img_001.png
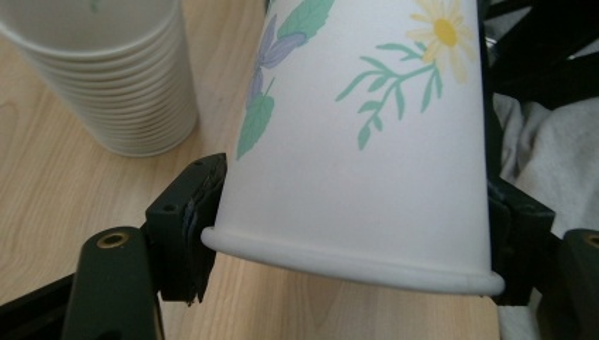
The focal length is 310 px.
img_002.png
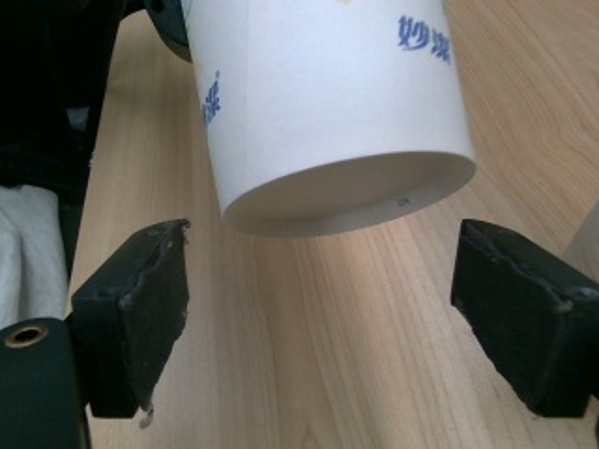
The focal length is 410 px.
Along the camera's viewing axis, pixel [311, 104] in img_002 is 7.1 centimetres out.
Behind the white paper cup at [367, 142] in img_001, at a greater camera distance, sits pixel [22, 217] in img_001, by 11.4 centimetres.
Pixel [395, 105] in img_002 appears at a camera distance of 7.2 centimetres.
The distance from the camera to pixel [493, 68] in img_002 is 28.8 centimetres.
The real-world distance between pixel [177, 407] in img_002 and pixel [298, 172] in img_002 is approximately 16.1 centimetres.
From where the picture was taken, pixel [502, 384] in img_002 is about 17.2 centimetres away.
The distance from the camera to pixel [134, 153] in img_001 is 19.6 centimetres.
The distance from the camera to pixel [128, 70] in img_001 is 13.2 centimetres.
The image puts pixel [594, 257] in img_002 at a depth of 13.5 centimetres.
